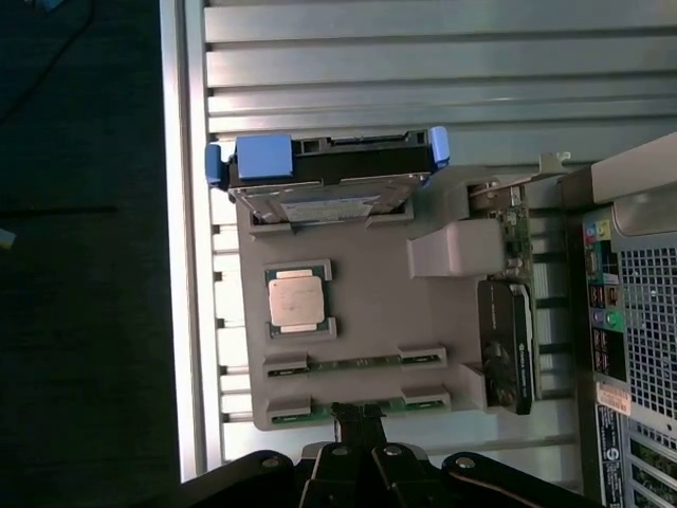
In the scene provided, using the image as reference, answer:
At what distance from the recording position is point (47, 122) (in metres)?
1.221

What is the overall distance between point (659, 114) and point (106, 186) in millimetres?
1279

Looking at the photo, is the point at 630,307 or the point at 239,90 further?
the point at 239,90

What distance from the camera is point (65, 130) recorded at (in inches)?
47.97

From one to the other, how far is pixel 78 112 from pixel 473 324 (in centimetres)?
133.3

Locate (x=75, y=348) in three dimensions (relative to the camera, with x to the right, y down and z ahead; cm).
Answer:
(-75.2, 25.8, 118.4)

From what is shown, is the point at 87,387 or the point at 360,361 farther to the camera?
the point at 87,387

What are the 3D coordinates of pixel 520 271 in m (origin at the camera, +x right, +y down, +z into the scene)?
(0.126, 0.009, 0.284)

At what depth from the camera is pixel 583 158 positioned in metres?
0.371

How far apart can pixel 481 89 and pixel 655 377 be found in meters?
0.265

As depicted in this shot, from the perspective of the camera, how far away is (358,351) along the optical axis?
345 millimetres

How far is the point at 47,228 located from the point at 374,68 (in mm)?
1214

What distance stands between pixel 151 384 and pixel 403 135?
1.201 meters

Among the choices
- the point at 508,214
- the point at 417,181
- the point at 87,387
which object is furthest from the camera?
the point at 87,387

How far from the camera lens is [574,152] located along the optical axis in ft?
1.219

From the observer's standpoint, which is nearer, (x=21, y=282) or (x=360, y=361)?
(x=360, y=361)

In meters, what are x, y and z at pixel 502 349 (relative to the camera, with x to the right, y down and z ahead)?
(0.117, 0.064, 0.293)

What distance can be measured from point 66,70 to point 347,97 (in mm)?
1266

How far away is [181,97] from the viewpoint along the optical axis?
35.9cm

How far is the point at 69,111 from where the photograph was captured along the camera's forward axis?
122.3 cm

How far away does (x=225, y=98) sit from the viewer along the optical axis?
1.186 ft

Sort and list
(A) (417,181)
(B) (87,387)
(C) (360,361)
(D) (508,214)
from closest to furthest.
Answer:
(A) (417,181)
(D) (508,214)
(C) (360,361)
(B) (87,387)

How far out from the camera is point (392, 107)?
0.369 meters
